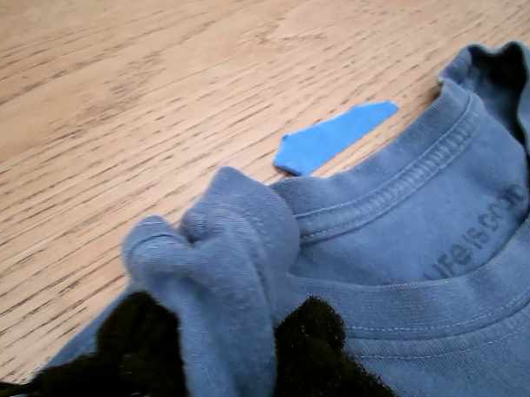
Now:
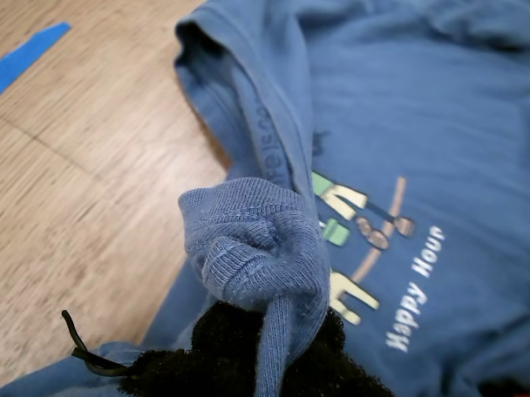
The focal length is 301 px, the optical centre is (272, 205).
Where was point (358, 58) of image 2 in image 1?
out of view
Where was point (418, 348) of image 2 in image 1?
out of view
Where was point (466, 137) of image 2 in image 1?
out of view
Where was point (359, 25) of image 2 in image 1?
out of view
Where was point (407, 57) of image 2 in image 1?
out of view
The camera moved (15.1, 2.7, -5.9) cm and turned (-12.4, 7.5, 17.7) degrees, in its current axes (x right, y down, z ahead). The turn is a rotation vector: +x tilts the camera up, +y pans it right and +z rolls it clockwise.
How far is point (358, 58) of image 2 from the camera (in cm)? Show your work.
Match in image 1: out of view, so can't triangulate
Depth ≈ 21.9 cm
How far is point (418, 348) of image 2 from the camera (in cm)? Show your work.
Match in image 1: out of view, so can't triangulate
Depth ≈ 15.7 cm
